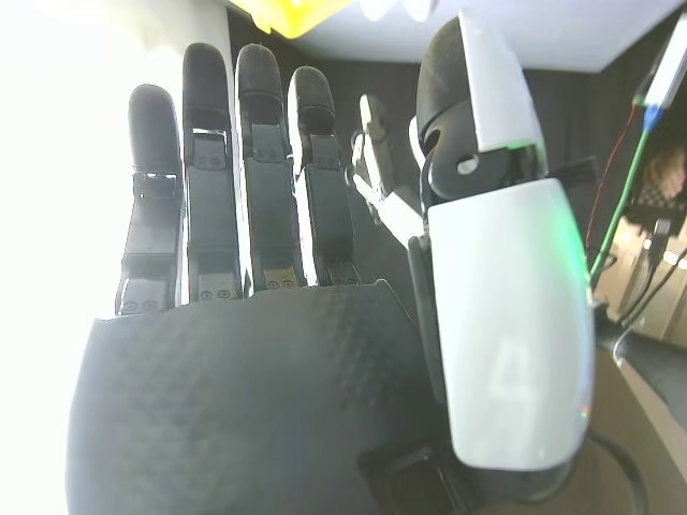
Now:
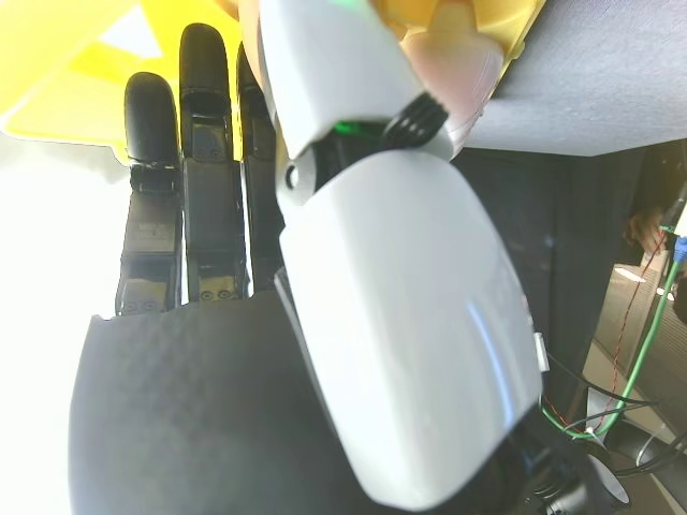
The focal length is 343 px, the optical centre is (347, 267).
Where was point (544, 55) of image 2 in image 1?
out of view
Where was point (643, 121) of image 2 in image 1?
[604, 15]
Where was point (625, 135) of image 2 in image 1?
[599, 43]
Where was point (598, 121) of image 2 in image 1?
[567, 20]
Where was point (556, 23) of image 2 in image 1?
out of view
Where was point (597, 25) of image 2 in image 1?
out of view
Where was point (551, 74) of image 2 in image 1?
out of view
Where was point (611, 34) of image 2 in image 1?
out of view
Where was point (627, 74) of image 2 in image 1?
out of view
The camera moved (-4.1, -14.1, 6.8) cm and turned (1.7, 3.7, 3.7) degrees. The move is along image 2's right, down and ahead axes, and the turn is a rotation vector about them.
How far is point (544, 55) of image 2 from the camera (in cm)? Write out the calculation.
In image 1: out of view, so can't triangulate
Depth by eye ≈ 18.8 cm
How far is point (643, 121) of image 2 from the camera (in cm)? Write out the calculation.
In image 1: (604, 15)
Lens distortion: too large to triangulate
Depth by eye ≈ 30.2 cm
